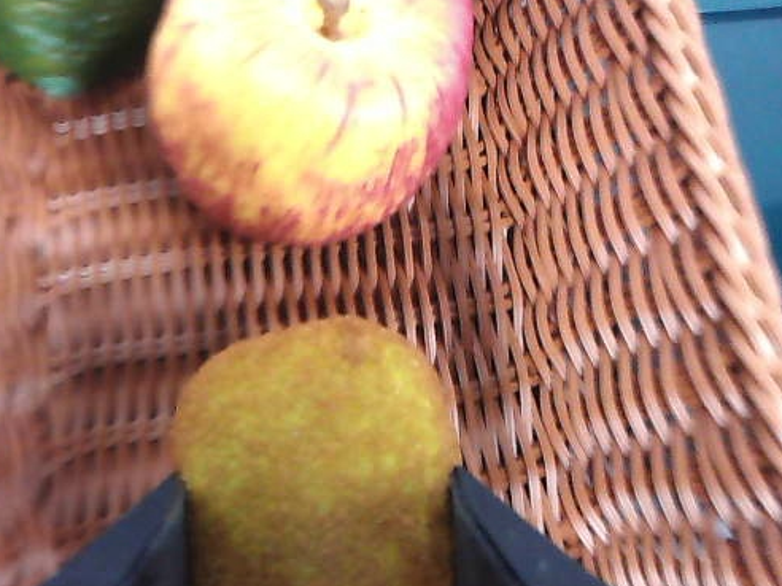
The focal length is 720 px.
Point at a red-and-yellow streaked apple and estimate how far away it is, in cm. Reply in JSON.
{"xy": [310, 80], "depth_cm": 13.8}
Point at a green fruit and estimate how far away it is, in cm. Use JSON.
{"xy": [58, 2], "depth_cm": 16.5}
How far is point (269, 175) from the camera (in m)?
0.146
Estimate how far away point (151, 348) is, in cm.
18.8
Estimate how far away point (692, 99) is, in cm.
16.2
